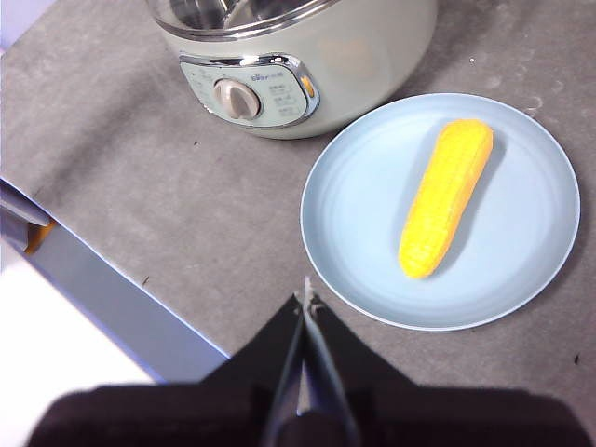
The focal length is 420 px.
larger camera distance the spot at column 137, row 362 or the spot at column 15, row 74	The spot at column 15, row 74.
front-most of the spot at column 152, row 33, the plate at pixel column 345, row 233	The plate at pixel column 345, row 233.
the spot at column 474, row 330 observed depth	29 centimeters.
farther from lens, the spot at column 89, row 321 or the spot at column 126, row 175	The spot at column 126, row 175.
the spot at column 318, row 323 camera range	11 centimeters.
